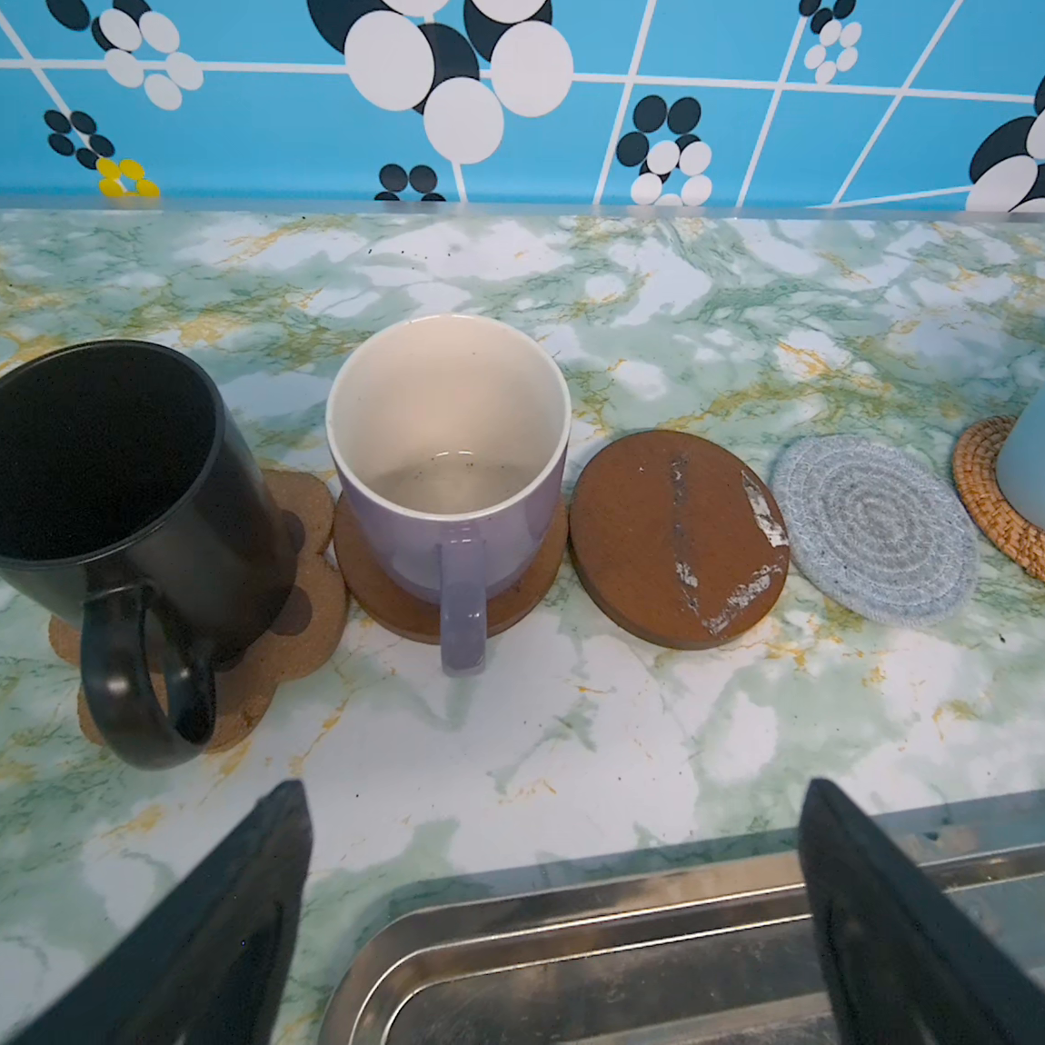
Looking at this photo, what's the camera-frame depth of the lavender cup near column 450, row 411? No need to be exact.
273 millimeters
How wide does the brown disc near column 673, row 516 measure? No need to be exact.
107 millimeters
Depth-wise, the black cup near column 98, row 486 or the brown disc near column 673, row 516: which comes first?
The black cup
